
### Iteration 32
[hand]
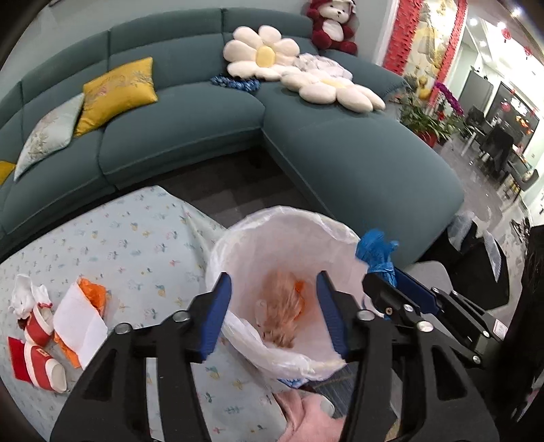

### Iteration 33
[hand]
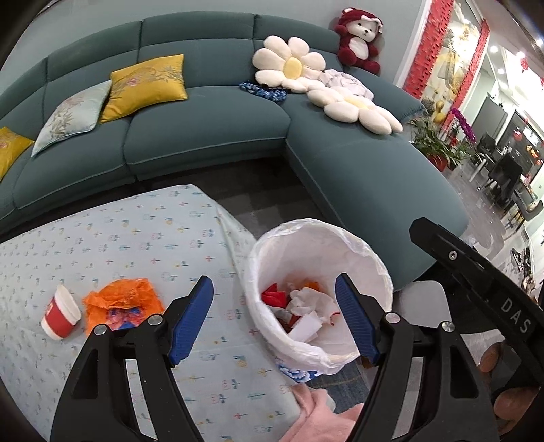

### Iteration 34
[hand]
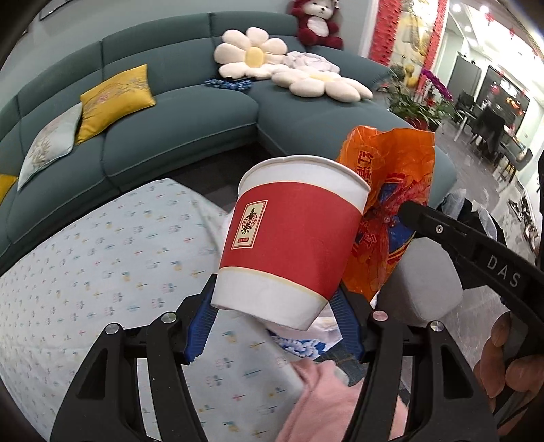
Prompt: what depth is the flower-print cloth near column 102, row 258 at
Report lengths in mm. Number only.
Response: 287

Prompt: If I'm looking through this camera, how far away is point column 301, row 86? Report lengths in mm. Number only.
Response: 767

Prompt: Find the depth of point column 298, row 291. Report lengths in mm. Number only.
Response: 81

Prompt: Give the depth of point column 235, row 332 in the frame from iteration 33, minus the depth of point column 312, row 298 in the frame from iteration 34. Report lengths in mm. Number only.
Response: 184

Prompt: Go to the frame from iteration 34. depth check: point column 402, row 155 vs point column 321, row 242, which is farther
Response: point column 402, row 155

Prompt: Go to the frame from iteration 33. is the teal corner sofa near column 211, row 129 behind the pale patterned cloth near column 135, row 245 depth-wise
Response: Yes

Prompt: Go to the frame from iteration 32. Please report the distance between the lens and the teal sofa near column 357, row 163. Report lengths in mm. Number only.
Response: 559

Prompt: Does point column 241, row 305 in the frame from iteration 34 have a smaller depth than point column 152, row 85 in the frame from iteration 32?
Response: Yes

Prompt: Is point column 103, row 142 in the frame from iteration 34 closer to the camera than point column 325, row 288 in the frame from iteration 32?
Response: No

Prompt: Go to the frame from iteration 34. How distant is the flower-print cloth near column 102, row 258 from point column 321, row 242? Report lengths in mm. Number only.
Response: 393

